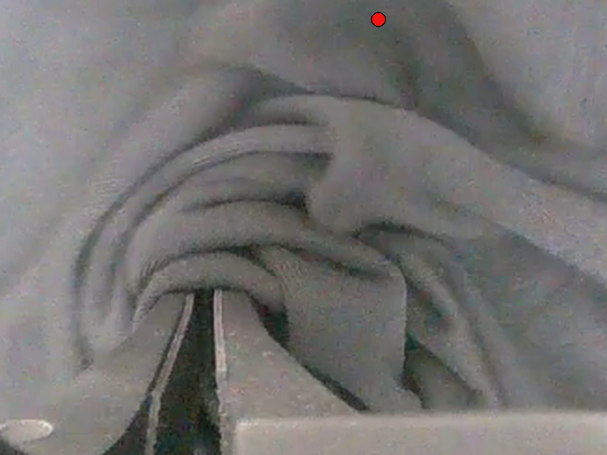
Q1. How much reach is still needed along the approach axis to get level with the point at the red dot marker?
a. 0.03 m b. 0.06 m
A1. a.

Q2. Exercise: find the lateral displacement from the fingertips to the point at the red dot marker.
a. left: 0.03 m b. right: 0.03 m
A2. b.

